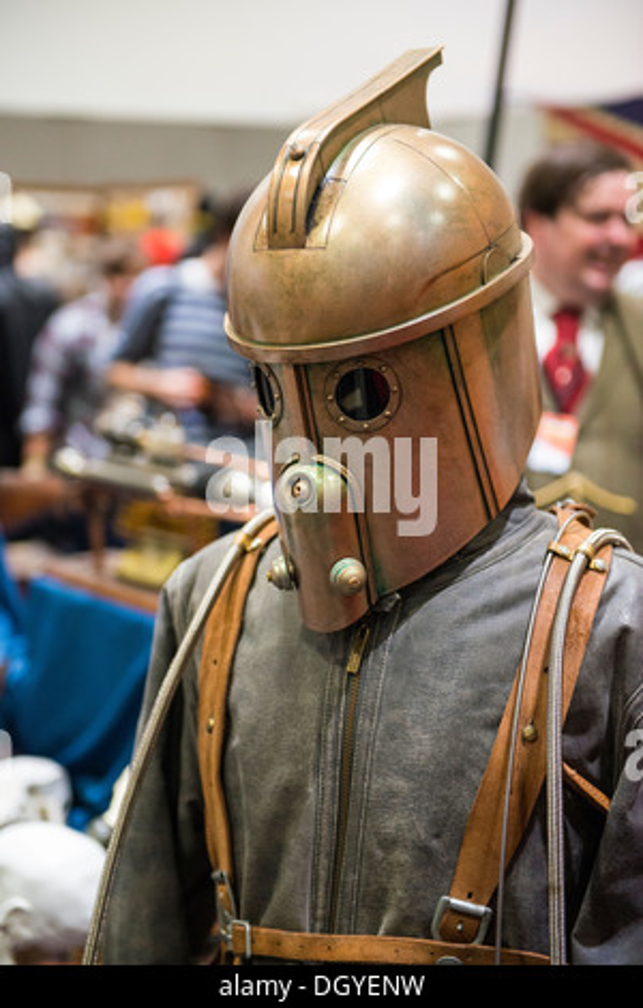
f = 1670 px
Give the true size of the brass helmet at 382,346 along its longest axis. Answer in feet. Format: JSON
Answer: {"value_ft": 1.7}
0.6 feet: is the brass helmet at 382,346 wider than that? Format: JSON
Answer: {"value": true}
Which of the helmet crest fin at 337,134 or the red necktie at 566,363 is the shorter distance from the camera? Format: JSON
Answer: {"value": "helmet crest fin"}
